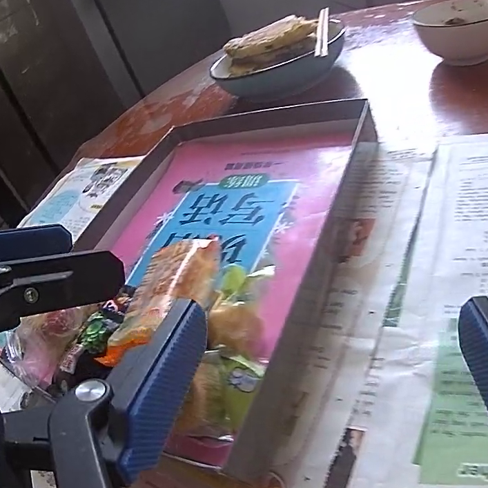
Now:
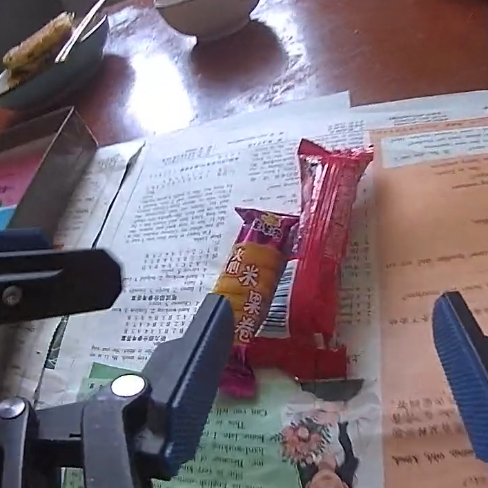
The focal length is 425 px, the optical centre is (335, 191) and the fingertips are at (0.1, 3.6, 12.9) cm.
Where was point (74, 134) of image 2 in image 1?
[370, 126]
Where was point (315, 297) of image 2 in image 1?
out of view
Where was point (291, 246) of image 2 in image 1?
out of view
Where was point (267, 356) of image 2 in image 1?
out of view
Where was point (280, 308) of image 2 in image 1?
out of view
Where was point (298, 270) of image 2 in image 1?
out of view
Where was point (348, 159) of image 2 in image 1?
out of view
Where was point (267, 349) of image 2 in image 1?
out of view
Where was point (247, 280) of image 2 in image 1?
out of view
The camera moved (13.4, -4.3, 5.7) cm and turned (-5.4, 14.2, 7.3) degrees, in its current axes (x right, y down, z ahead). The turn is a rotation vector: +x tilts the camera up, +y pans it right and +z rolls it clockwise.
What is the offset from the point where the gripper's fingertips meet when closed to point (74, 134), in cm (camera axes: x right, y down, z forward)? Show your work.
Same point in image 1: (370, 126)
Lens distortion: too large to triangulate
Depth by eye ≈ 27.8 cm
Right of the camera ≈ -19.9 cm
Down from the camera ≈ -4.4 cm
Offset = (right, down, depth) - fingertips = (-19.9, -4.4, 27.8) - (0.1, 3.6, 12.9) = (-20.0, -8.0, 14.9) cm
Between the fingers? no
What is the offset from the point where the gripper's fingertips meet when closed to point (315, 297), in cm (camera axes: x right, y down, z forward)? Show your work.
Same point in image 1: out of view, so can't triangulate
Depth by eye ≈ 15.4 cm
Right of the camera = (x - centre x) · depth / focal length = (315 - 335) · 15.4 / 425 = -0.7 cm
Down from the camera = (y - centre y) · depth / focal length = (297 - 191) · 15.4 / 425 = 3.8 cm
Offset = (right, down, depth) - fingertips = (-0.7, 3.8, 15.4) - (0.1, 3.6, 12.9) = (-0.8, 0.2, 2.5) cm
Between the fingers? no
